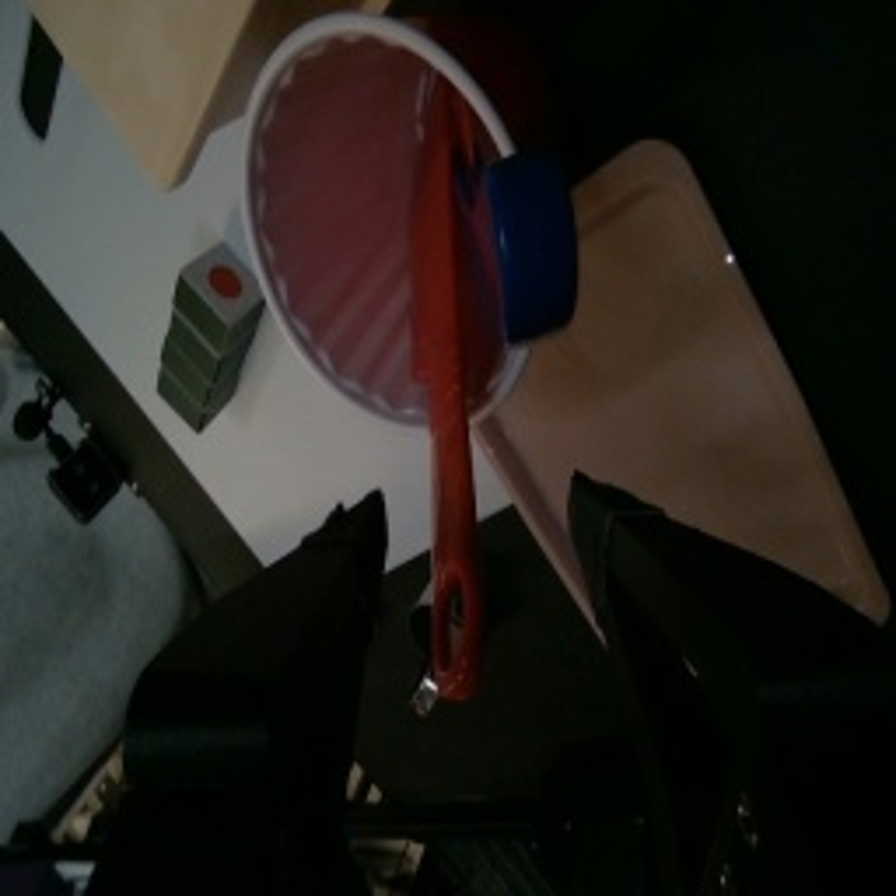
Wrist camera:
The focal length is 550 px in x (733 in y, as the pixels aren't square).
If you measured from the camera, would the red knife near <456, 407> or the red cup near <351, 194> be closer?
The red knife.
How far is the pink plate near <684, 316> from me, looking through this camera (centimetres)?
About 25.1 cm.
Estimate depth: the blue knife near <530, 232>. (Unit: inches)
About 3.7 in.
